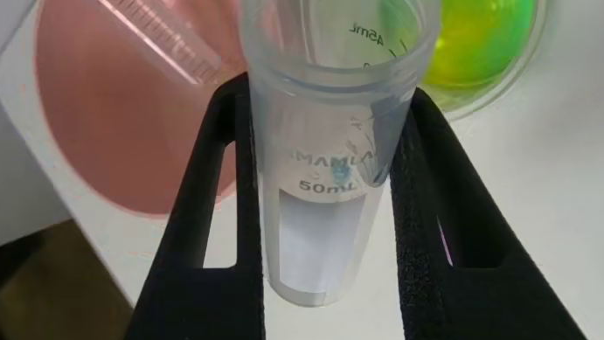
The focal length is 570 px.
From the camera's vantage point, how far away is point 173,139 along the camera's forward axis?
33.7cm

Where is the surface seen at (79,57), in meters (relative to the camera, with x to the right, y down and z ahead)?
(-0.126, -0.064, 0.309)

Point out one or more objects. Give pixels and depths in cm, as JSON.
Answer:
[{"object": "bowl", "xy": [101, 153], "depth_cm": 31.0}]

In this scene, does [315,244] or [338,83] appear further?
[315,244]

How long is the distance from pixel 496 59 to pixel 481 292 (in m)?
0.222

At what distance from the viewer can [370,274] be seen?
331 millimetres

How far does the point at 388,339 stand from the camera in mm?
334

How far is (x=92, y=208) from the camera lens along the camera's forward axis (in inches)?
16.74

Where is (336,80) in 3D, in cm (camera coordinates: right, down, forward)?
(0.6, -1.5, 9.2)

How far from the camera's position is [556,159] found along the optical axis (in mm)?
279

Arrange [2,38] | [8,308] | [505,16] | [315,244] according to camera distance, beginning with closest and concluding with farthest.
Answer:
[315,244] → [505,16] → [2,38] → [8,308]

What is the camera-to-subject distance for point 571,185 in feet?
0.914

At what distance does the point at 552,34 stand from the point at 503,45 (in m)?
0.023

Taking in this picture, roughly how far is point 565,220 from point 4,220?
67.1 cm

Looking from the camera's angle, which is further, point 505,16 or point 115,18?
point 115,18

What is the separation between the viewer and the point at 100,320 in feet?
4.785

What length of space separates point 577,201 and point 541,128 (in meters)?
0.039

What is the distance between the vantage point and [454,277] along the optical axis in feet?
0.259
